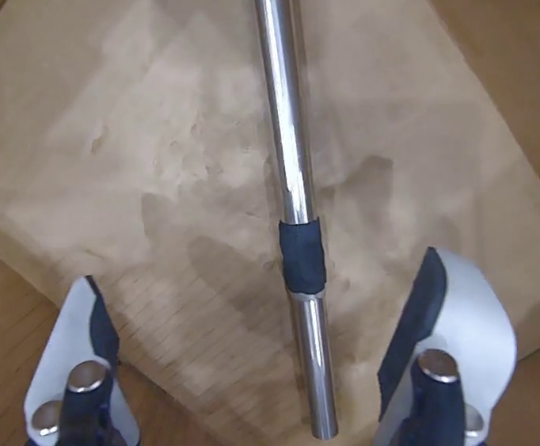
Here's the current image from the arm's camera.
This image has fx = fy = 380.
I'm trying to tell which is farther from the camera, the spot at (420, 405) or the shiny metal rod at (288, 148).
Answer:
the shiny metal rod at (288, 148)
For this image, determine the depth of the spot at (431, 113).
Answer:
around 16.8 cm
Find which of the spot at (133, 310) and the spot at (153, 122) lies farther from the camera.
Answer:
the spot at (133, 310)
Is the spot at (410, 165) more than 8.1 cm from where the picture was taken? Reply YES or NO.
Answer:
YES
distance camera the spot at (110, 117)
Answer:
around 17.0 cm
If you measured straight from the spot at (410, 165) to the shiny metal rod at (288, 148) with a ruler, what would you get?
Answer:
around 5.9 cm
Depth to the spot at (7, 196), please.
Answer:
around 18.1 cm
